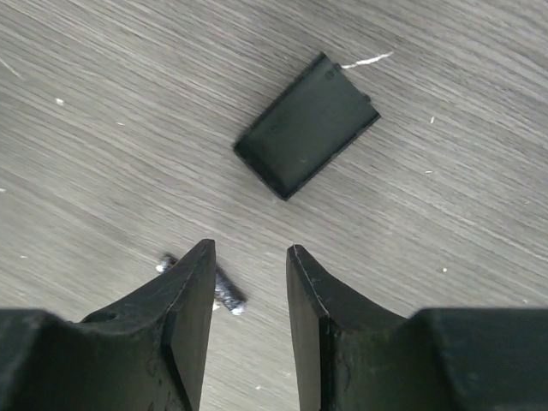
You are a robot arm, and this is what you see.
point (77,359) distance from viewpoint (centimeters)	4.2
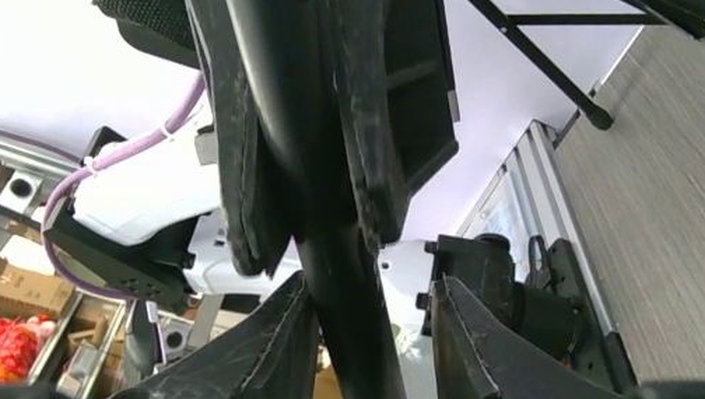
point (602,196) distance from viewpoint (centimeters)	55.7
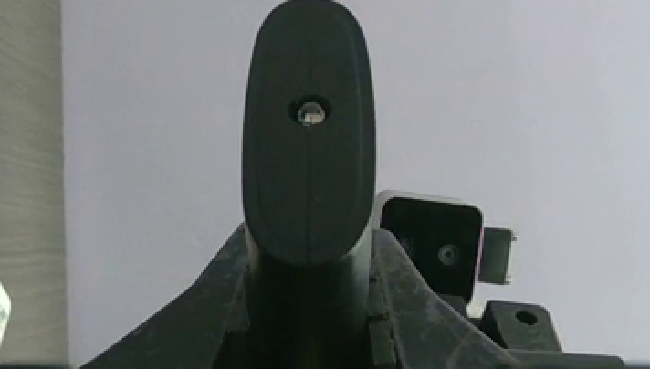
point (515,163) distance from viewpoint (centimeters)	86.1
